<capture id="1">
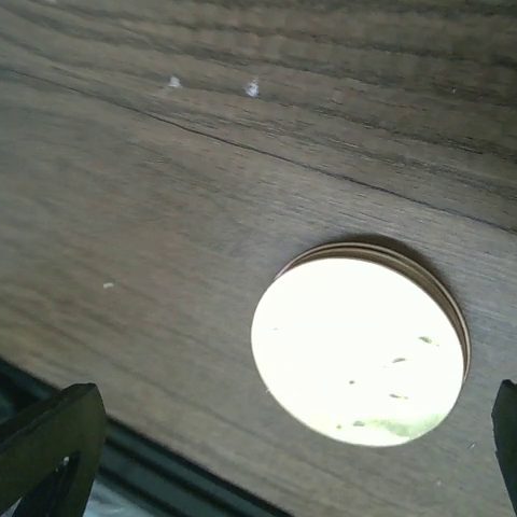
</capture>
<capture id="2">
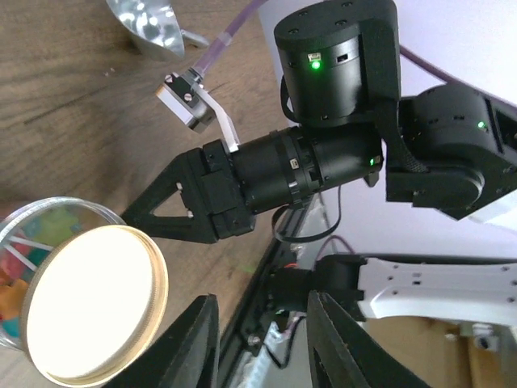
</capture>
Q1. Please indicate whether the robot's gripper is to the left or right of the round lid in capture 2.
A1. Right

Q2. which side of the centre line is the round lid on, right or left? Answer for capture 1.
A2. Right

